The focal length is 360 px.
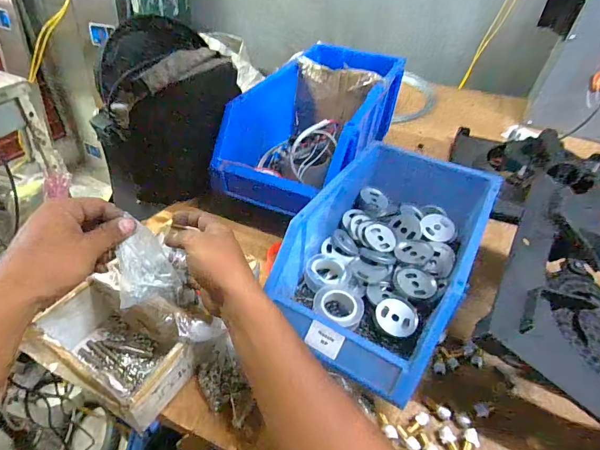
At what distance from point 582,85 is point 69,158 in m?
2.27

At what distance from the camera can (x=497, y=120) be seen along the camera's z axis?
1.01 metres

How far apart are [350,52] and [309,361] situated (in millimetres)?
718

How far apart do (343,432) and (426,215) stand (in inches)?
15.37

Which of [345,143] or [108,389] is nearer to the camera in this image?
[108,389]

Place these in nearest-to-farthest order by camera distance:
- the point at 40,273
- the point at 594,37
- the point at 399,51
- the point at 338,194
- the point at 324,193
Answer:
the point at 40,273 → the point at 324,193 → the point at 338,194 → the point at 594,37 → the point at 399,51

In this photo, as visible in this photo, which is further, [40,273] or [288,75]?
[288,75]

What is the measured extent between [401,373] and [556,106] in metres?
0.87

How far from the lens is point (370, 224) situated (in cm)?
57.0

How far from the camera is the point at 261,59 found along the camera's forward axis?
150.2 centimetres

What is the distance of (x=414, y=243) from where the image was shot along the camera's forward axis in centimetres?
53.9

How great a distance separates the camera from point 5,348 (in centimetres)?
26.0

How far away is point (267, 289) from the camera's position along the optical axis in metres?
0.42

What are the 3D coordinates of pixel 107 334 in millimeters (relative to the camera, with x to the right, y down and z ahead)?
(-237, 136, 420)

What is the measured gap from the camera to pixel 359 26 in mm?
1332

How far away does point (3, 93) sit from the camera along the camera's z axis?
1.18 metres

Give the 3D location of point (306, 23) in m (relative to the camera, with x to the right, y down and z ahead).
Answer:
(0.018, -0.730, 1.384)

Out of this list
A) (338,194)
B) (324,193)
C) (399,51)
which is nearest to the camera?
(324,193)

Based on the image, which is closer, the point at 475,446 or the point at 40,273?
the point at 40,273

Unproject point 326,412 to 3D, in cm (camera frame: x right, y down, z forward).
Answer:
(2.2, 15.6, 29.1)

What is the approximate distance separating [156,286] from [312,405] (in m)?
0.20

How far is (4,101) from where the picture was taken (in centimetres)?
117.9

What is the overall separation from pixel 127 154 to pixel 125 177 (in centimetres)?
3.9
